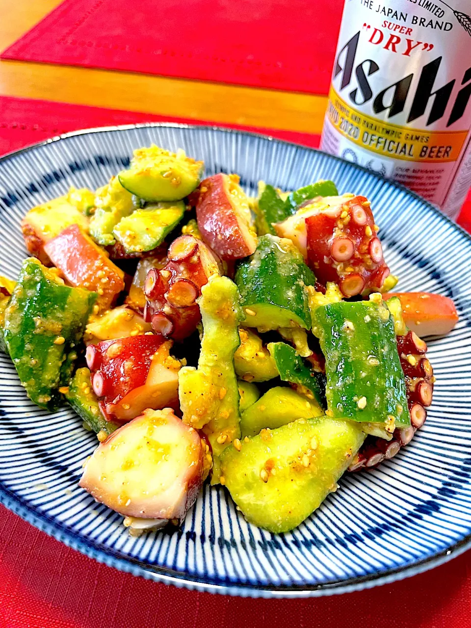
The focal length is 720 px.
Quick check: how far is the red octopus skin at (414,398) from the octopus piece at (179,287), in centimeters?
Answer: I'd say 7.7 cm.
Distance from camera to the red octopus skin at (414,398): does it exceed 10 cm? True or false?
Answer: True
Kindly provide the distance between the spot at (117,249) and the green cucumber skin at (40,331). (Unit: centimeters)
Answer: approx 3.9 cm
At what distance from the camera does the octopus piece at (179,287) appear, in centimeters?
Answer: 20.4 cm from the camera.
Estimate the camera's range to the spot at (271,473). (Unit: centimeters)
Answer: The spot at (271,473) sits about 19.1 cm away.
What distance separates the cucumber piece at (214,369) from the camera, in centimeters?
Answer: The cucumber piece at (214,369) sits about 19.6 cm away.
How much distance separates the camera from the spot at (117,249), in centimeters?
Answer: The spot at (117,249) sits about 23.2 cm away.
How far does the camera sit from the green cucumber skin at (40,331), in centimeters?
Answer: Looks like 21.0 cm.
